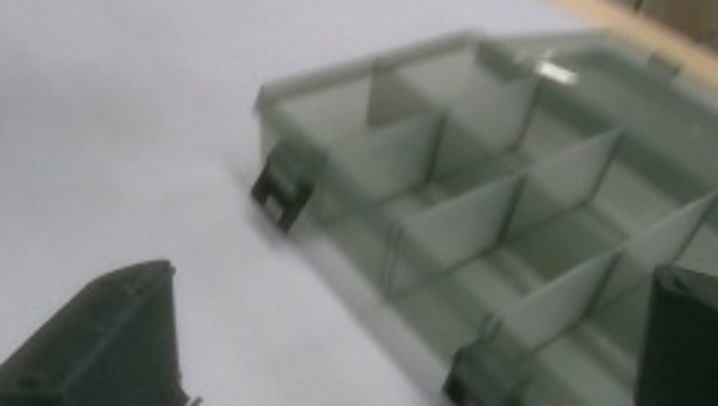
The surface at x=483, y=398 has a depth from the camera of 20.4 cm.
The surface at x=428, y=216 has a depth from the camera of 23.6 cm.
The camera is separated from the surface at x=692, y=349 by 8.5 cm.
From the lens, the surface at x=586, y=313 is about 25.3 cm away.
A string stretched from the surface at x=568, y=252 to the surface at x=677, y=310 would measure 17.1 cm.
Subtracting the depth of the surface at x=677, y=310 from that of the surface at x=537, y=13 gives 38.4 cm.
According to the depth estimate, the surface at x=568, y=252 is 25.5 cm from the camera.
